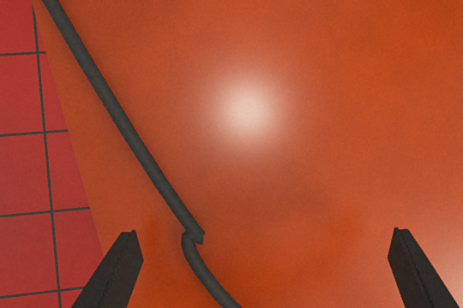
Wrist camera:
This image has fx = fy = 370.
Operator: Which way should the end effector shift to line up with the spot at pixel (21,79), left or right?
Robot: That's left.
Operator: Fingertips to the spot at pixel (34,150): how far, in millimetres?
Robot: Close to 97mm.
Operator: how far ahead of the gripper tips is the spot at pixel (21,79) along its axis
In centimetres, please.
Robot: The spot at pixel (21,79): 4cm.
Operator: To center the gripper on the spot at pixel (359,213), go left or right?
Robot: Looks like right.
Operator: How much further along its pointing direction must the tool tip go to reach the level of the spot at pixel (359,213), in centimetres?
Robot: About 2cm along the axis.
